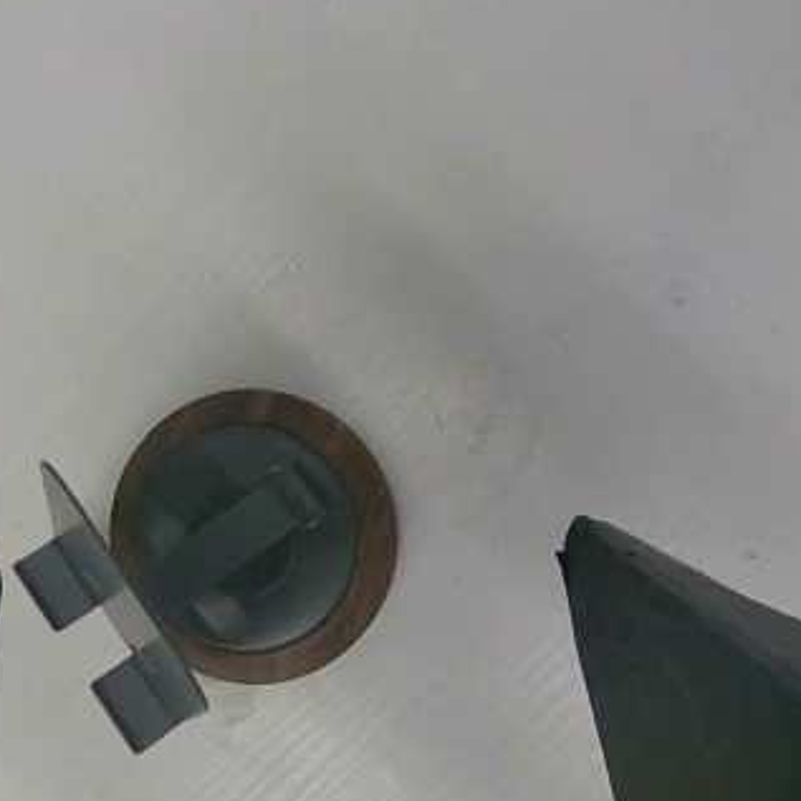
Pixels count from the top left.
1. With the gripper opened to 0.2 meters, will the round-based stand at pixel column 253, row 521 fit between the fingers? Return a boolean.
True
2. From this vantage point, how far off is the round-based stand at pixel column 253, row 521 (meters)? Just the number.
0.289
